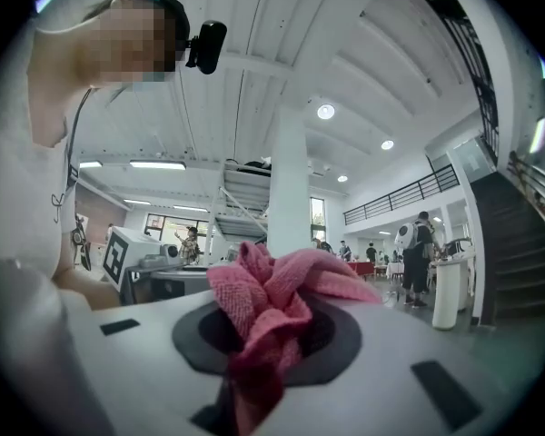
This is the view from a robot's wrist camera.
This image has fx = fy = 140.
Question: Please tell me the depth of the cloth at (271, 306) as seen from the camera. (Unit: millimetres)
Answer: 84 millimetres

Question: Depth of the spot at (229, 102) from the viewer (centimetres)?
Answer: 131.1 centimetres

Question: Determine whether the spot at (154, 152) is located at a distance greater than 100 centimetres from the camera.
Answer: Yes

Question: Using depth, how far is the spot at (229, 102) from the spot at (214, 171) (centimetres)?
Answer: 134.2 centimetres

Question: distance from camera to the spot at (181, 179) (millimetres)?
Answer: 3064 millimetres

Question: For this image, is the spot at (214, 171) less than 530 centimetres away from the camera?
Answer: Yes

